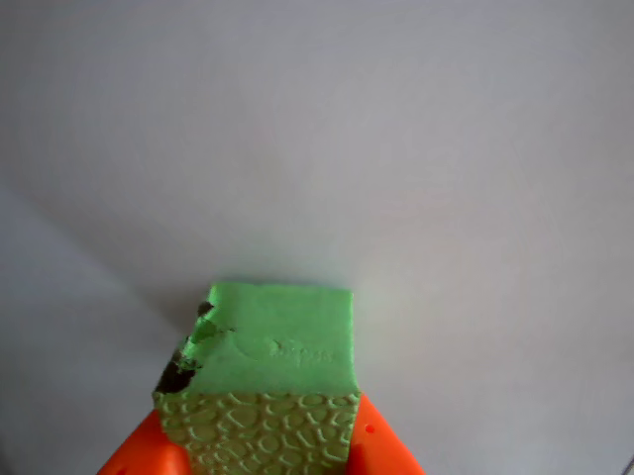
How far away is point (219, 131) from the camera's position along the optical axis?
10.0 cm

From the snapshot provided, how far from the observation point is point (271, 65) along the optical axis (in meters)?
0.092

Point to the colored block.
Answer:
(277, 346)

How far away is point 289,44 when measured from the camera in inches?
3.55

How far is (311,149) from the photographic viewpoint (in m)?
0.101

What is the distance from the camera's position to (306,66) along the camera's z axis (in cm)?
9.2
